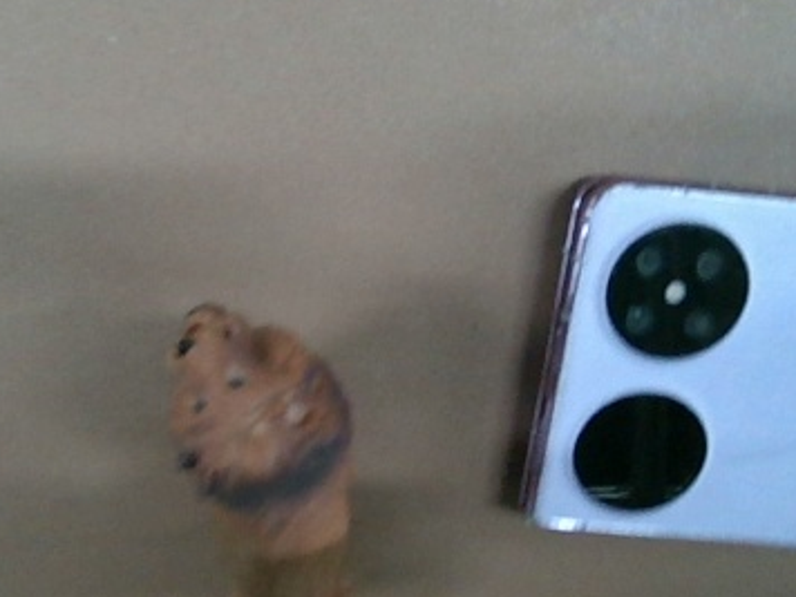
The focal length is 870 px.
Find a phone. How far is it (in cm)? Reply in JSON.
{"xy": [721, 318], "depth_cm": 19.5}
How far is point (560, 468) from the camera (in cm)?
20.7
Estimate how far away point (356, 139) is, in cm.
19.9
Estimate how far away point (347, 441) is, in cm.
15.9
